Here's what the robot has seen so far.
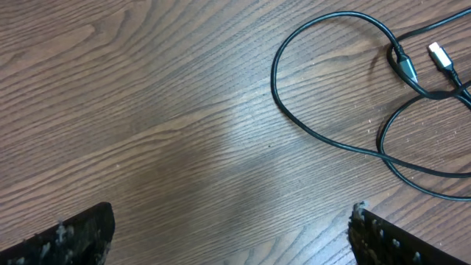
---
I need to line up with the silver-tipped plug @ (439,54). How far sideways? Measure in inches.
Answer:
right: 8.5
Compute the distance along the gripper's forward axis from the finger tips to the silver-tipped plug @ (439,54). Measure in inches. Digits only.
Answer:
7.6
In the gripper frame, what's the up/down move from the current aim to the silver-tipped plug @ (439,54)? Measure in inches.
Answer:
up: 1.4
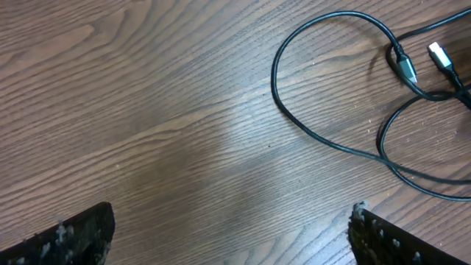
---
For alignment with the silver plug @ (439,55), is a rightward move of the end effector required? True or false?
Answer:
True.
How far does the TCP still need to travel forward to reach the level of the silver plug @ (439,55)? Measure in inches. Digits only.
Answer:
7.5
